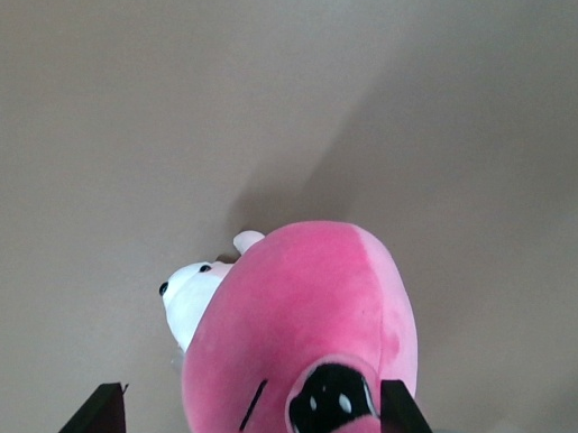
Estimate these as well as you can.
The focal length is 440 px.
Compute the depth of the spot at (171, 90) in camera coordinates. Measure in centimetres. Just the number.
48.4
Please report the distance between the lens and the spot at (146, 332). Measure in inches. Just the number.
22.7
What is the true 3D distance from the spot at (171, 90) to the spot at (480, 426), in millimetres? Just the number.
604
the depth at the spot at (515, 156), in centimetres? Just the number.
49.2
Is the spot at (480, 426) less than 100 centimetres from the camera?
Yes
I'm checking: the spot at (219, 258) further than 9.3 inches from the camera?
Yes
